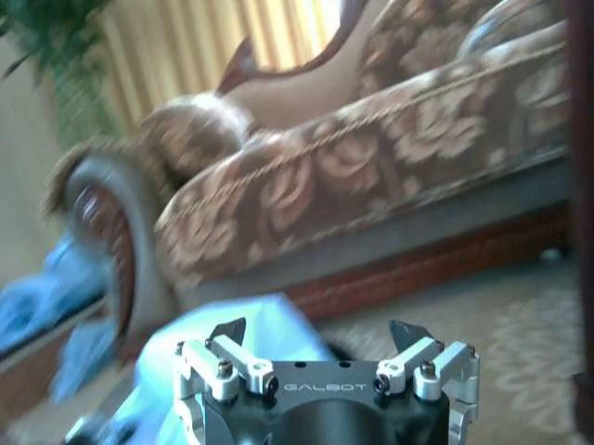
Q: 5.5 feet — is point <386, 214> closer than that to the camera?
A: Yes
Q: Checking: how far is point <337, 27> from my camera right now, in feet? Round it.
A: Approx. 5 feet
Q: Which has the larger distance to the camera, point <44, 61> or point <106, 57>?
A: Point <106, 57>
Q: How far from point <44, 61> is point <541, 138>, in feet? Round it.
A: Approx. 7 feet
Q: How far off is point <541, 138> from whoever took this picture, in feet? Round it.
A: Approx. 2 feet
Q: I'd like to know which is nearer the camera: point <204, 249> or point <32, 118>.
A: Point <204, 249>
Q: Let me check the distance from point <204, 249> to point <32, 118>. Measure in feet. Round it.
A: Approx. 8 feet
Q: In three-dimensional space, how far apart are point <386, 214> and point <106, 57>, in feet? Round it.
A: Approx. 8 feet
